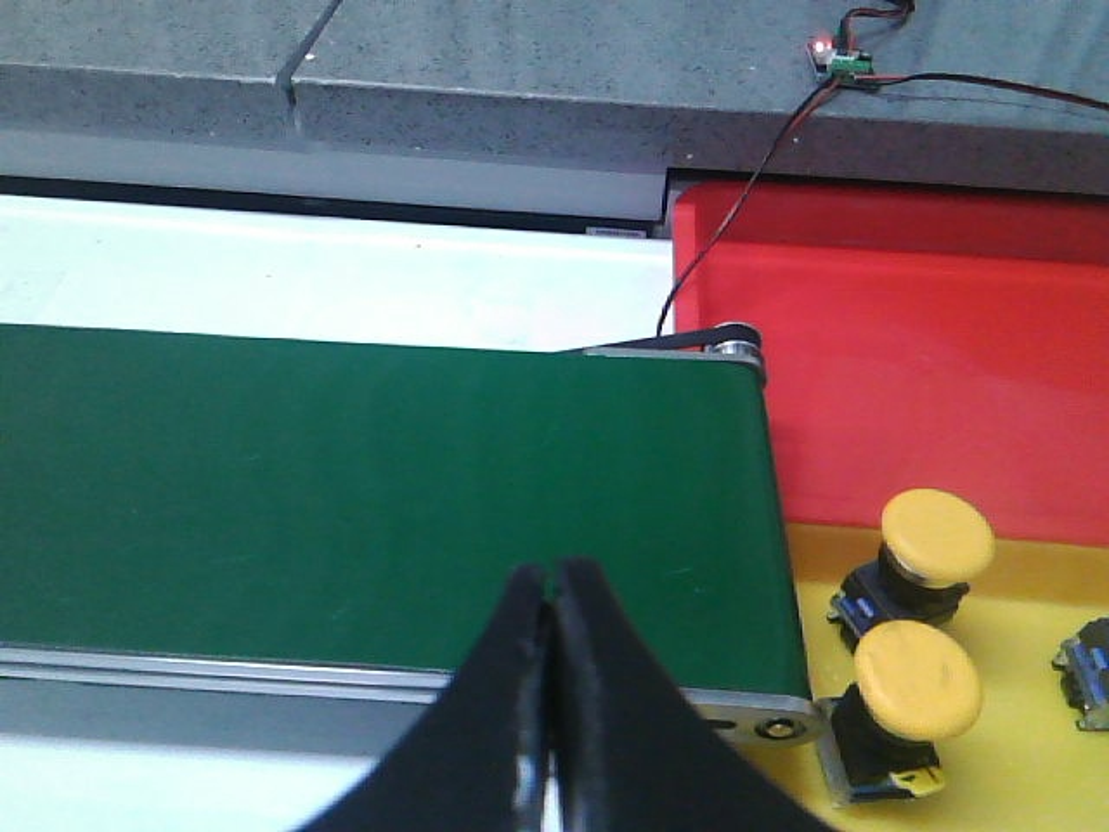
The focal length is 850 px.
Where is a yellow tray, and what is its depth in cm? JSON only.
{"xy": [1026, 770], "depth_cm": 31.7}
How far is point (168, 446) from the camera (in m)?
0.331
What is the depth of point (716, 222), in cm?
52.1
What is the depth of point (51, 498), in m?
0.313
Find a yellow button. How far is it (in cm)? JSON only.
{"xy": [919, 680], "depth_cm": 26.3}
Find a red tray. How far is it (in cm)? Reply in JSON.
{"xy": [933, 321], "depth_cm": 48.8}
